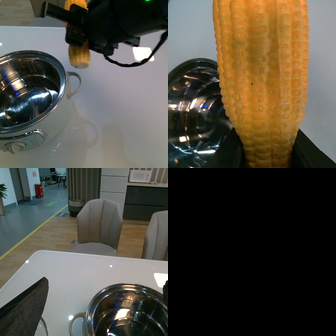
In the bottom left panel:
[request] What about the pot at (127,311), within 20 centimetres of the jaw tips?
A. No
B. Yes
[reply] A
